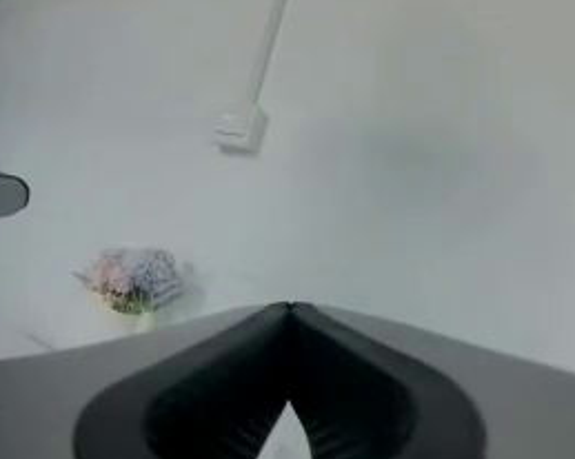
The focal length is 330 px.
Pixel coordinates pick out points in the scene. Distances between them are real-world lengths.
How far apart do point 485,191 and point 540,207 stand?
9.6 cm

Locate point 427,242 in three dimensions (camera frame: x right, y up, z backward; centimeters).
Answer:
(22.4, -2.7, -52.4)

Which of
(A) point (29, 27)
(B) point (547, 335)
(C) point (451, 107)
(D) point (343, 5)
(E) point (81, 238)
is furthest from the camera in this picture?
(A) point (29, 27)

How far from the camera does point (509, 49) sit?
1.654 ft

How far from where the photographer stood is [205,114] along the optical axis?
2.315 ft

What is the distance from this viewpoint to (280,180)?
624mm

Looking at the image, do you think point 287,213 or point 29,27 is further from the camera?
point 29,27

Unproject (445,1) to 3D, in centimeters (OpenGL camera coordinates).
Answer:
(33.8, 46.9, -55.6)

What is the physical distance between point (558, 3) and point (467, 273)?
0.60m

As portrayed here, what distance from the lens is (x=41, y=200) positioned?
86.0cm

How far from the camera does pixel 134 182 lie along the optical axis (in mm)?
744

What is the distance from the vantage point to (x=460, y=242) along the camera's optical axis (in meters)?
0.51

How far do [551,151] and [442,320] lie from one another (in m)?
0.34

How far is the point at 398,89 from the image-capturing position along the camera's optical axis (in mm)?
569

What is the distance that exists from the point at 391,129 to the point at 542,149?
0.27m

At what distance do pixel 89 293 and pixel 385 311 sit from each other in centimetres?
64.5

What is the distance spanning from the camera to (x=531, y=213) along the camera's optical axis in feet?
1.55

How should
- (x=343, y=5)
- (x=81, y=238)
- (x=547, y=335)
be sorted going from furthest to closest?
(x=81, y=238)
(x=343, y=5)
(x=547, y=335)

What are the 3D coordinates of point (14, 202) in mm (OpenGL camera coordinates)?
(-203, 10, -214)

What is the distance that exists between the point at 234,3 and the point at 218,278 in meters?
0.68

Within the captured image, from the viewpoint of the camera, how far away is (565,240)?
0.45 m

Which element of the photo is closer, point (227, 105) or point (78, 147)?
point (227, 105)
